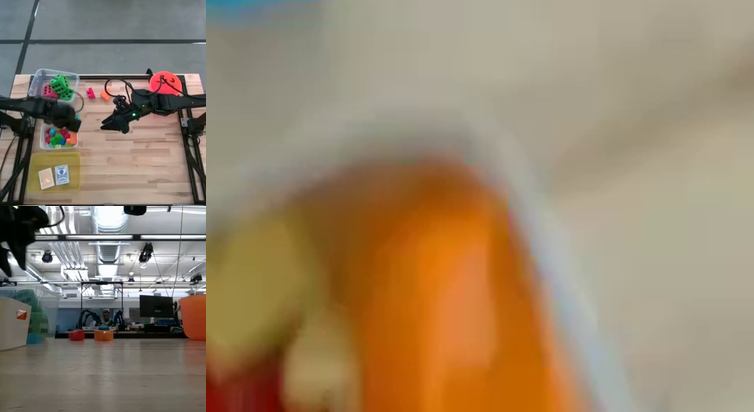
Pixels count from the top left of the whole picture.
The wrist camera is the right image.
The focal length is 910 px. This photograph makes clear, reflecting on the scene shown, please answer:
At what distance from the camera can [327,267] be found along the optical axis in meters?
0.204

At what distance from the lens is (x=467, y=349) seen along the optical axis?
0.173 meters

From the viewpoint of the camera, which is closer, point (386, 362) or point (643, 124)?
point (386, 362)

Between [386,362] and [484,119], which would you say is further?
[484,119]

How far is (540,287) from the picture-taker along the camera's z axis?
175 mm

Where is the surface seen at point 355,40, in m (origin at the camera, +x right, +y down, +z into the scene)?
(-0.031, -0.041, 0.239)

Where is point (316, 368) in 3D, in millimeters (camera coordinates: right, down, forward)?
(-37, 37, 202)

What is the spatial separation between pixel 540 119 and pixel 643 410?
0.297ft

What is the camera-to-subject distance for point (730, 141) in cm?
26.6

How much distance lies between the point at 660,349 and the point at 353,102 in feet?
0.369

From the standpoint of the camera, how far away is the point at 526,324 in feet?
0.580

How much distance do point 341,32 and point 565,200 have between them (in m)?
0.074

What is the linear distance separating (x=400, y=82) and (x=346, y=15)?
0.021m

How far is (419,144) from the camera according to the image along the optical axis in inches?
9.60

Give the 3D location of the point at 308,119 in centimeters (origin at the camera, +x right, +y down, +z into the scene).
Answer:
(-4.3, -2.1, 23.7)

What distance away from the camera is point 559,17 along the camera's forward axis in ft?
0.825

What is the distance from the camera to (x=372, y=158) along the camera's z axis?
241 millimetres

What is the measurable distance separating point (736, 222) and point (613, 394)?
2.46 inches

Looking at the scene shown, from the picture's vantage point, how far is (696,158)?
0.263 m

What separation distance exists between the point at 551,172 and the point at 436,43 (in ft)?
0.151
